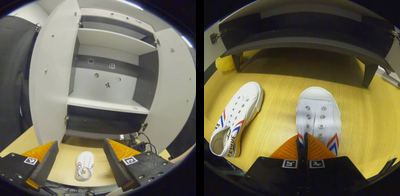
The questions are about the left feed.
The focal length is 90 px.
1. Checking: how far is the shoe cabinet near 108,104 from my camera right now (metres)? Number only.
0.482
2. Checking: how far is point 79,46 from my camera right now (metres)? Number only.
0.520
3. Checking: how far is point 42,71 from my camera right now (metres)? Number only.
0.140
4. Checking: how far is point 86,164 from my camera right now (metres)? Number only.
0.301
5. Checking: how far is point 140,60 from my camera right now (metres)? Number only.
0.571
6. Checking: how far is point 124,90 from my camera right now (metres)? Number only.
0.658
